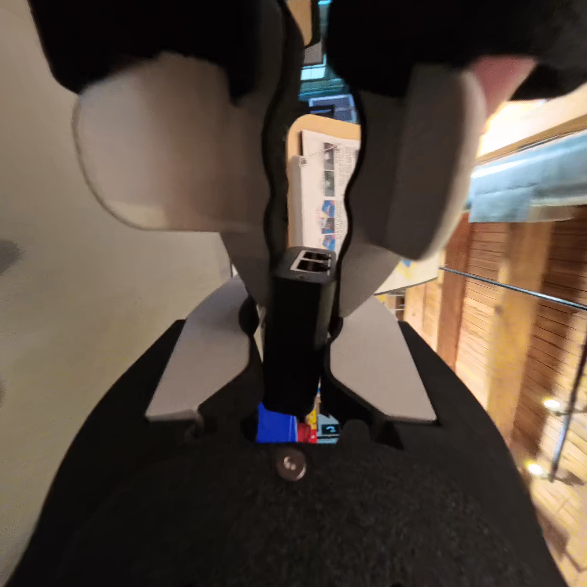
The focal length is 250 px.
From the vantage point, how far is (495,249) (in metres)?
3.37

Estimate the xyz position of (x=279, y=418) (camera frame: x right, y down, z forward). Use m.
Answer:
(-0.017, 0.152, 0.299)

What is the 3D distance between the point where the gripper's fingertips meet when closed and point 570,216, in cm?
283.1

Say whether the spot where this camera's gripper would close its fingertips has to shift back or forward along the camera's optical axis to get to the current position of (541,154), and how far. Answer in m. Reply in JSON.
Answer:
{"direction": "forward", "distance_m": 1.699}

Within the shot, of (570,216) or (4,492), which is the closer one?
(4,492)

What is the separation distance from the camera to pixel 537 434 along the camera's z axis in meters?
2.85

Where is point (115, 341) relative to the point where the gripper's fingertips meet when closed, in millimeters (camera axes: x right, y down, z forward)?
(-116, 41, 18)

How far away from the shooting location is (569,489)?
250.6 centimetres

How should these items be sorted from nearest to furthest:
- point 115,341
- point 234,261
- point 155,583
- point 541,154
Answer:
point 155,583, point 234,261, point 115,341, point 541,154

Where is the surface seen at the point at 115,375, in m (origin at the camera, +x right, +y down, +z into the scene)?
(-0.115, 0.053, 0.160)

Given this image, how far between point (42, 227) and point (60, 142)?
0.161 feet

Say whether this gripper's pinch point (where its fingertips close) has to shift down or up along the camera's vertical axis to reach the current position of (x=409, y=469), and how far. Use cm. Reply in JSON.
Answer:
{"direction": "down", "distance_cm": 4.5}

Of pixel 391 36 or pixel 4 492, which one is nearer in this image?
pixel 391 36

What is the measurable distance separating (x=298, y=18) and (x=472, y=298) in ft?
13.34

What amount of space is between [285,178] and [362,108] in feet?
0.11

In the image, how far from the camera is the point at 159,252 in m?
0.21

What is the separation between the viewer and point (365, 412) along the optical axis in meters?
0.06

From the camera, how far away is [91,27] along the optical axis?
0.04 meters

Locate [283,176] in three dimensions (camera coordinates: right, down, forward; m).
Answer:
(-0.003, -0.039, 0.082)

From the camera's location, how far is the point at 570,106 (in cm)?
186.8

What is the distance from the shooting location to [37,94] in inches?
4.73

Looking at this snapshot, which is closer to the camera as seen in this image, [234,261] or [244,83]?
[244,83]

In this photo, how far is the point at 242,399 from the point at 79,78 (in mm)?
74

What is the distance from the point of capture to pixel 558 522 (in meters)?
2.62

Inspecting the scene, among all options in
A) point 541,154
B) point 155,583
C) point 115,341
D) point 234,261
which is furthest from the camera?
point 541,154

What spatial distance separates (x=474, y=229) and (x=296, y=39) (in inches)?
184.56

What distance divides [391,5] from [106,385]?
0.656ft
